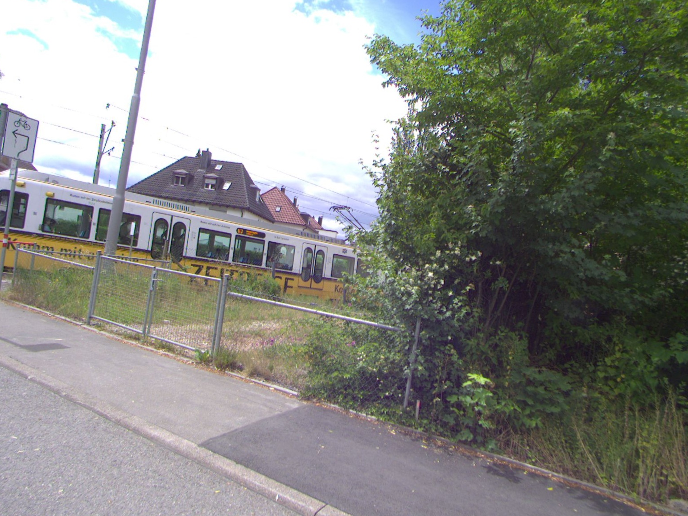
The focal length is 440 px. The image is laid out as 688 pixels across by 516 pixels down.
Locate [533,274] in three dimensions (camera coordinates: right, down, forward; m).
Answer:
(2.09, 0.18, 4.97)

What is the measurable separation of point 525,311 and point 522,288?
54 cm

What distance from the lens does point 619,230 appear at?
4075 mm

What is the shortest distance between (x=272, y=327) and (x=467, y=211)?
20.2 feet

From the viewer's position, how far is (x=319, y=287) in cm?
2233

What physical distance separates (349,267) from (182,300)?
13.5 metres

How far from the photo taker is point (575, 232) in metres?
4.60

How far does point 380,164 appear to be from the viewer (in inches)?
179

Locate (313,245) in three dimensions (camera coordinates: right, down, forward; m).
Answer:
(-1.53, -0.59, 22.09)

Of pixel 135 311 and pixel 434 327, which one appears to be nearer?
pixel 434 327

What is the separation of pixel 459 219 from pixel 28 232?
615 inches

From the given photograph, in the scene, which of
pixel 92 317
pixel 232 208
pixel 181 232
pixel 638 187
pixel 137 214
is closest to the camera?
pixel 638 187

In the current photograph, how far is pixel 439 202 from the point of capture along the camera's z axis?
5115mm

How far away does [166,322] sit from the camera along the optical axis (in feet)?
27.4

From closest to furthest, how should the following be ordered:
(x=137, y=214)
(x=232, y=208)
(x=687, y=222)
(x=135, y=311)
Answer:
1. (x=687, y=222)
2. (x=135, y=311)
3. (x=137, y=214)
4. (x=232, y=208)

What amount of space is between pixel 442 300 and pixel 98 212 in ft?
58.3

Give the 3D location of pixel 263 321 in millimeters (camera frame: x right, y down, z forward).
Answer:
(-1916, 1458, 10355)

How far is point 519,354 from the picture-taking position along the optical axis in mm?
4426

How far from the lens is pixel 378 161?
179 inches

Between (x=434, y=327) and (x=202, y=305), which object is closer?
(x=434, y=327)

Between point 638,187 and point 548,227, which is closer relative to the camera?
point 548,227

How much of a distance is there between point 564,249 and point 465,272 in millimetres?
980

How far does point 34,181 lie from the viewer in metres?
14.8
